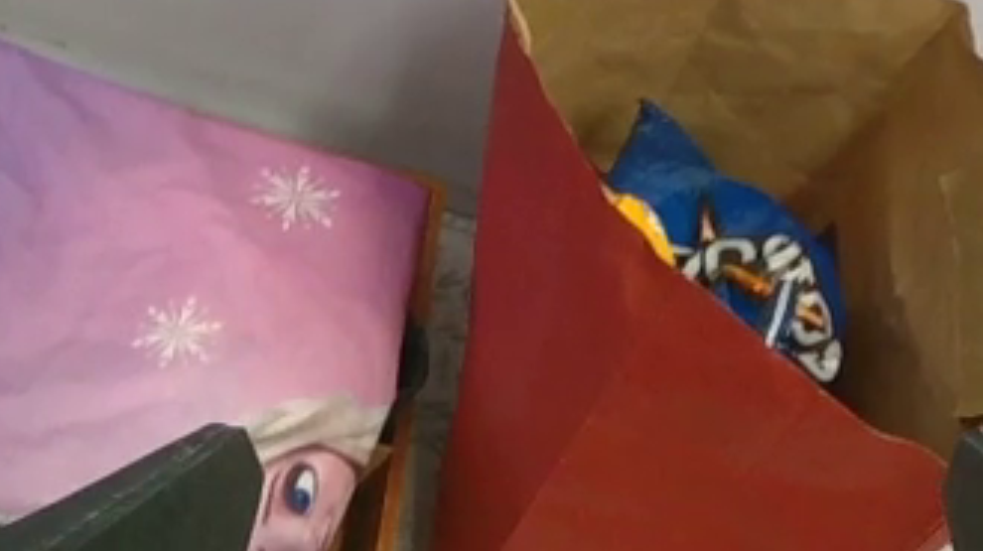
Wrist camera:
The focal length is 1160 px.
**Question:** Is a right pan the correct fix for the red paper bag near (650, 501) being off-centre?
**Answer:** Yes.

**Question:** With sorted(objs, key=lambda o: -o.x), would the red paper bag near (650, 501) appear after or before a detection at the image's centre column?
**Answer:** Before.

